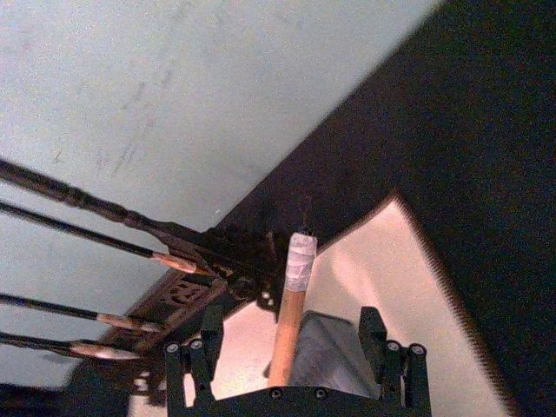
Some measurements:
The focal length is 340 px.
For this image, determine the depth of the handle at [292, 313]. Give it in cm. Number only. 19.8
Pixel [250, 115] vs pixel [416, 48], which is nearer the lens? pixel [416, 48]
Of pixel [168, 76] and pixel [148, 221], which lies nearer to the camera? pixel [148, 221]
Estimate the distance from the camera to pixel [228, 115]. Give it in cm. Number only. 38.1
What is the depth value of pixel [416, 25] (cm)? Number only. 33.3
Please tell me the depth of pixel [274, 58] as seen from the camera. Give it in cm. Number only. 34.2
How far would I have to move to get from the handle at [292, 313] to pixel [228, 115] in a straight line (cm)? Number only. 25.5
